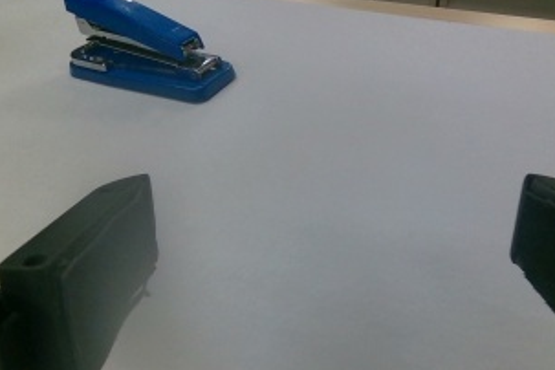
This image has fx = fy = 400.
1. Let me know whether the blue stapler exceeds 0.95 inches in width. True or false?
True.
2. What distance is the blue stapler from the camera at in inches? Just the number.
11.5
